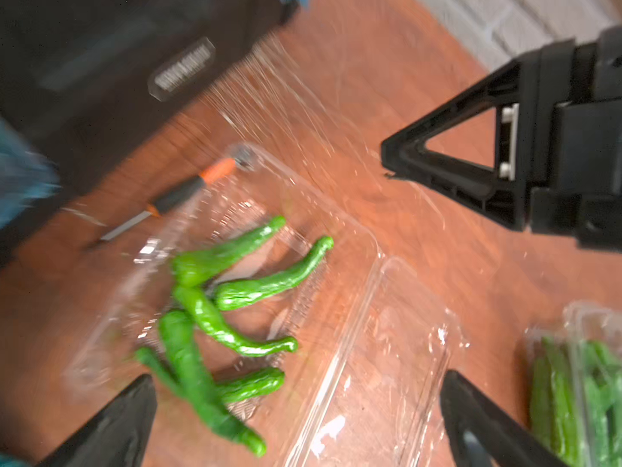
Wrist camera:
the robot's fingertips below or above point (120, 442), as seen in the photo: Above.
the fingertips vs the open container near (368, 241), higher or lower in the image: Lower.
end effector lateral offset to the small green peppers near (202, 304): Left 3 inches.
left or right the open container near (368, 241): Right.
